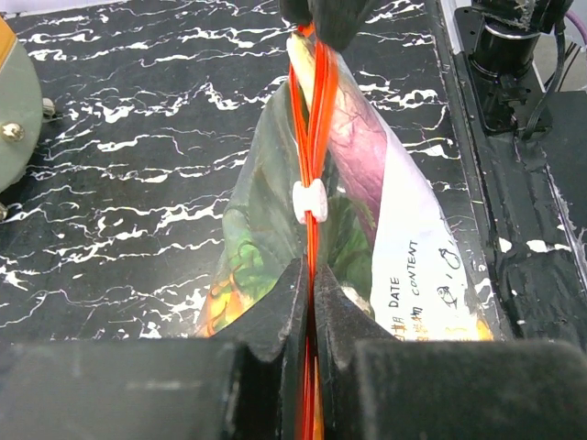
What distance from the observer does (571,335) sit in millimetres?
316

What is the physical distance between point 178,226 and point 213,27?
1.028 feet

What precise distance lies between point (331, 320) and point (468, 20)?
1.718ft

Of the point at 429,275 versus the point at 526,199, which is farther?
the point at 526,199

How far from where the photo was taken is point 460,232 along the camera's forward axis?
371 millimetres

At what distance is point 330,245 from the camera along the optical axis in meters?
0.152

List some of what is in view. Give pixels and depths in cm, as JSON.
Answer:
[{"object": "white slider", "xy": [309, 201], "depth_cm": 14.4}]

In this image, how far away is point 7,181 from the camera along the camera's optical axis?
0.465m

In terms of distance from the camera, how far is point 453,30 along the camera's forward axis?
0.490 metres

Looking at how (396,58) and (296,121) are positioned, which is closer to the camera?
(296,121)

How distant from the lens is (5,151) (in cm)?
45.9

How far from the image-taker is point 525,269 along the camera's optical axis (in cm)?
34.7

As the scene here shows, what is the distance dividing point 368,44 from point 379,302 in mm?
436

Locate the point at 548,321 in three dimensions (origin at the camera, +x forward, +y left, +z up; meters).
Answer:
(0.325, -0.220, -0.087)

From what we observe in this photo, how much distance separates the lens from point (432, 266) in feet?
0.551

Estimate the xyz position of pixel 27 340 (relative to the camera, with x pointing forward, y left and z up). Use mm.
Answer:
(404, 263, -120)

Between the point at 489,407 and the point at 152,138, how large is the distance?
20.28 inches

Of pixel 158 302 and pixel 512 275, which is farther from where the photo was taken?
pixel 158 302
